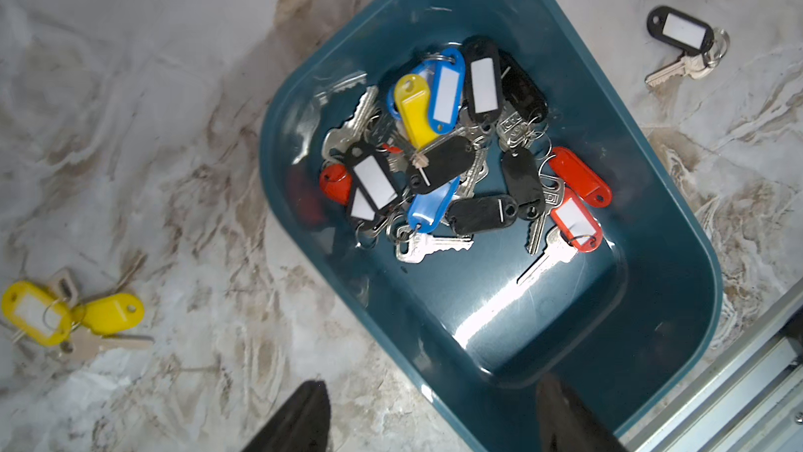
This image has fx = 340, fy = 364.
<question>If you pan a magnifier downward starting at the photo's top edge, which of the silver key located at (560, 253) or the black tag located at (451, 158) does it pass over first?</question>
<answer>the black tag</answer>
<question>If you had to nudge the silver key located at (560, 253) into the gripper's reach, which direction, right or left, in the camera frame would you nudge it?</question>
<answer>left</answer>
<question>Trimming the image from the top edge downward, which of the black-tagged key located at (481, 213) or the yellow-tagged key located at (411, 91) stays visible longer?</question>
<answer>the black-tagged key</answer>
<question>Would cropping away the right half of this picture keep the silver key located at (560, 253) in view?</question>
<answer>no</answer>
